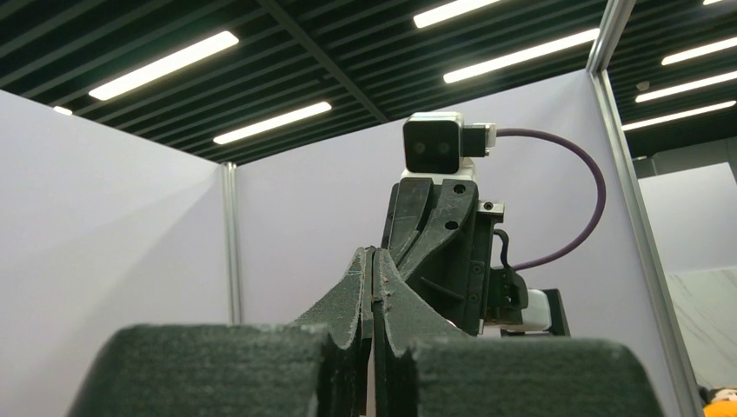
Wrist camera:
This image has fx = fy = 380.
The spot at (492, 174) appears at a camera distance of 88.3cm.
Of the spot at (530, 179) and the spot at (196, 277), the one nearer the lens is the spot at (530, 179).
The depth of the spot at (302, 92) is 324.5cm.
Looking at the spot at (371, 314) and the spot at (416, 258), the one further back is the spot at (416, 258).
